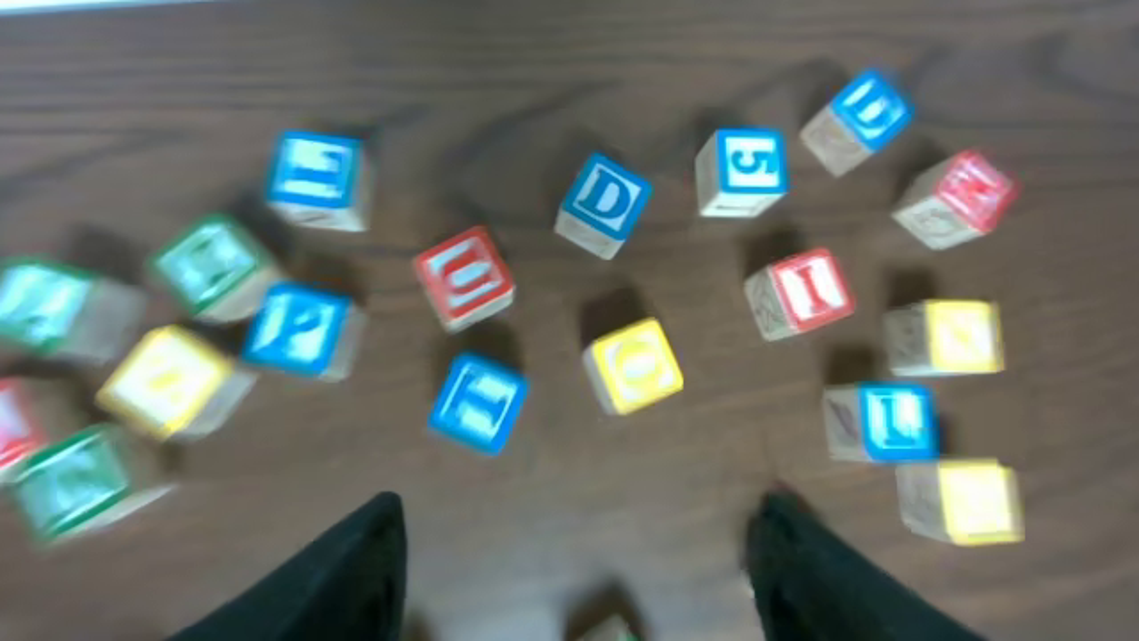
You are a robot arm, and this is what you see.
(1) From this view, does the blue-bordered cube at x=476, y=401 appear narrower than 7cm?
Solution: Yes.
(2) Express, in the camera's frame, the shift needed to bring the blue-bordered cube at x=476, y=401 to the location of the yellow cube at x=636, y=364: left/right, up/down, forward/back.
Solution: Right by 6.2cm / up by 1.3cm / forward by 1.2cm.
